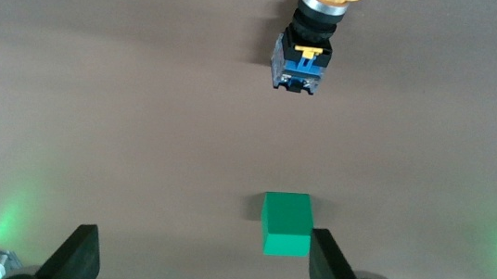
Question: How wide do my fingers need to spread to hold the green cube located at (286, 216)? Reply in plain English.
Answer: The real-world width of the green cube located at (286, 216) is close to 0.052 m.

